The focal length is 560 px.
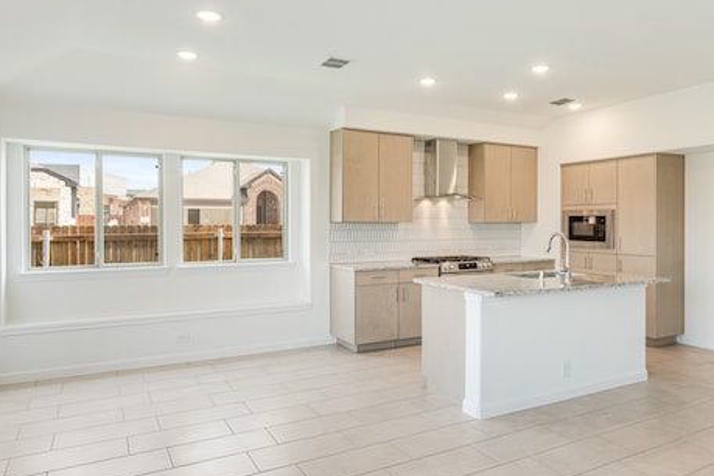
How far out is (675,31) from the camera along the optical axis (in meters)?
3.68

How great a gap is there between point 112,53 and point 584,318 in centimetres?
414

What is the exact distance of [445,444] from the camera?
3.43 metres

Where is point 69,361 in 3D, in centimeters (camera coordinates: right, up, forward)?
(-250, -107, 518)

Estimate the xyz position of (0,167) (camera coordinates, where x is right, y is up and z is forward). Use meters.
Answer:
(-2.96, 0.60, 4.93)

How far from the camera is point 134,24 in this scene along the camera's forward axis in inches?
148

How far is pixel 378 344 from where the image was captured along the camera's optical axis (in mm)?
5999

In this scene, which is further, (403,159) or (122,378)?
(403,159)

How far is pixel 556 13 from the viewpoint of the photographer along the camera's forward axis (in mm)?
3413

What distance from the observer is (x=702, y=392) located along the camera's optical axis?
14.0 feet

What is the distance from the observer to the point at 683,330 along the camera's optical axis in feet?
19.6

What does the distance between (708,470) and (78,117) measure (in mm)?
5432

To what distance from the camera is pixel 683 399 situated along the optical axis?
13.6 ft

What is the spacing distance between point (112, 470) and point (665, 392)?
3.87m

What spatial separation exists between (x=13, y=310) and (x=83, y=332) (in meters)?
0.62

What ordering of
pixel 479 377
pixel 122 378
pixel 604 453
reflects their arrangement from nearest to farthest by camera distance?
pixel 604 453 < pixel 479 377 < pixel 122 378

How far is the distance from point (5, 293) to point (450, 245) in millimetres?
4657

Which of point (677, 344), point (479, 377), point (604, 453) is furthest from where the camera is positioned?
point (677, 344)

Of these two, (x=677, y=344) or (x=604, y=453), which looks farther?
(x=677, y=344)

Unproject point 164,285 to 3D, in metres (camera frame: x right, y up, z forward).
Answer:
(-1.88, -0.46, 5.72)

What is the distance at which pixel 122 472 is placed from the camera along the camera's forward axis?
3.19m

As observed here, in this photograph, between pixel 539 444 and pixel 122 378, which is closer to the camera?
pixel 539 444

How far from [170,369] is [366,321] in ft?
6.26
